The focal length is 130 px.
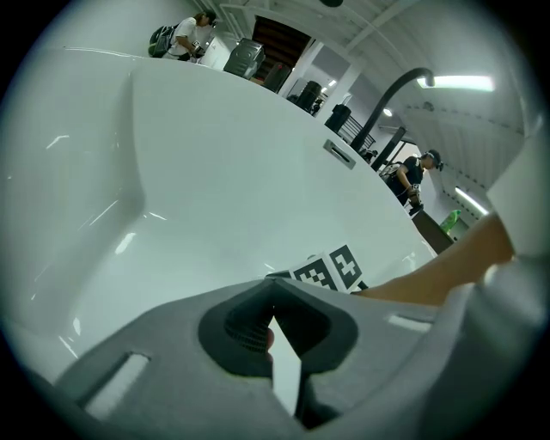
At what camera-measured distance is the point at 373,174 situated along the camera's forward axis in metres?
0.357

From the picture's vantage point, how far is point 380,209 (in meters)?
0.401

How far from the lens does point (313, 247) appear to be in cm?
44.6
